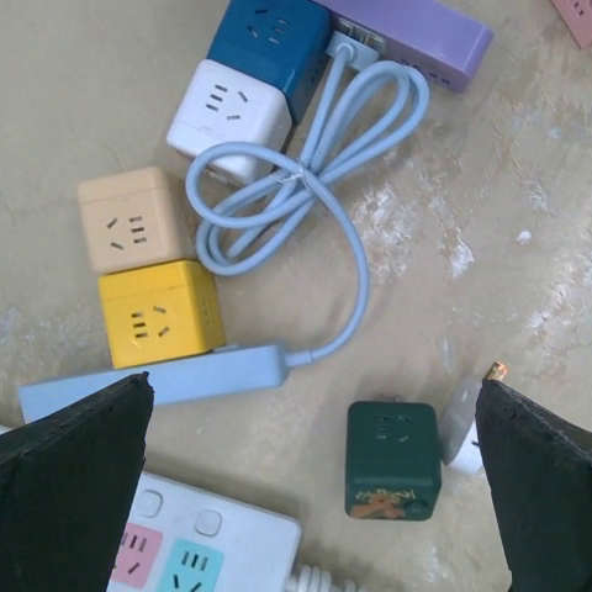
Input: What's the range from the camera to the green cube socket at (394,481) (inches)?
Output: 12.0 inches
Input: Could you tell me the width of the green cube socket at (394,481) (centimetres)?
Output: 5.5 centimetres
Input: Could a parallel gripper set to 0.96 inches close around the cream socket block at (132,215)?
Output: no
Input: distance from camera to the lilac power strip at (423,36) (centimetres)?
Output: 32.7 centimetres
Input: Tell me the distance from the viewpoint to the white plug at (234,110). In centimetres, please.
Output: 31.2 centimetres
